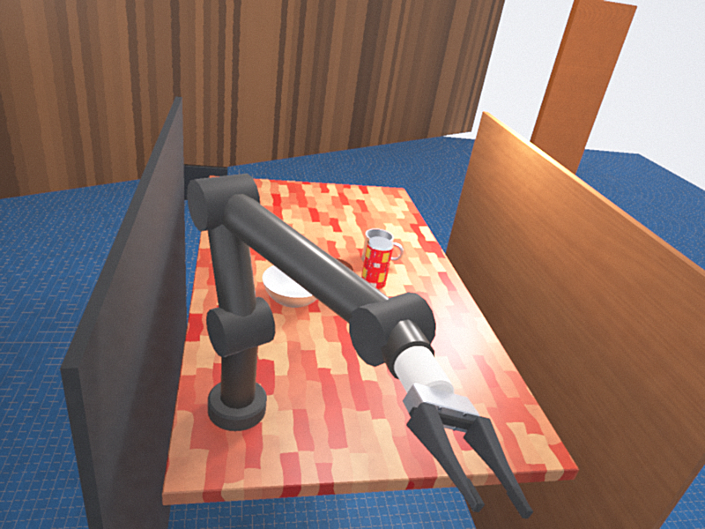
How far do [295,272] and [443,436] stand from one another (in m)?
0.315

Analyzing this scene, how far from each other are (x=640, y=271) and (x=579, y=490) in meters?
0.567

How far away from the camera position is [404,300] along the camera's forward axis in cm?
68.6

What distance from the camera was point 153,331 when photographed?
4.083 ft

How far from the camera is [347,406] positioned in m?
0.995

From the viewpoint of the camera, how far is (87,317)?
2.358ft

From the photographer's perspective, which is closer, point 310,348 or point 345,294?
point 345,294

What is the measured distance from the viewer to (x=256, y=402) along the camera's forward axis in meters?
0.926

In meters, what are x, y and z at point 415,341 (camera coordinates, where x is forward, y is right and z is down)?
(0.622, 0.073, 0.090)

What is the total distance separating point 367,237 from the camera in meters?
1.434

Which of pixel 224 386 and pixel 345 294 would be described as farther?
pixel 224 386

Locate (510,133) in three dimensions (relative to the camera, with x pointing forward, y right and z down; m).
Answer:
(1.691, 0.501, -0.415)

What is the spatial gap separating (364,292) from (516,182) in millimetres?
1111

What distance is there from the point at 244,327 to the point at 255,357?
0.078m

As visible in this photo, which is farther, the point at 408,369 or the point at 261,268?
the point at 261,268

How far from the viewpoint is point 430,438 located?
0.500 m

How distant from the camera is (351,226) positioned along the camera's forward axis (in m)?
1.652

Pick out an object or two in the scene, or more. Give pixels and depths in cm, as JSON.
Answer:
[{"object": "can", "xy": [377, 261], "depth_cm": 130.9}]
